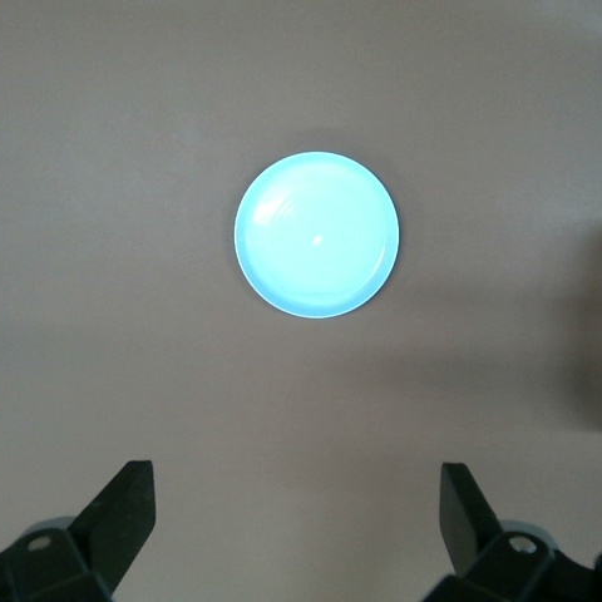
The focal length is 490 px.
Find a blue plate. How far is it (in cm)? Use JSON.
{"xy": [299, 295], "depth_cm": 57.0}
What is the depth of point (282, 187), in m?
0.549
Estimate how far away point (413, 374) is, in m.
0.586
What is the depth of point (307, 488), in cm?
60.8
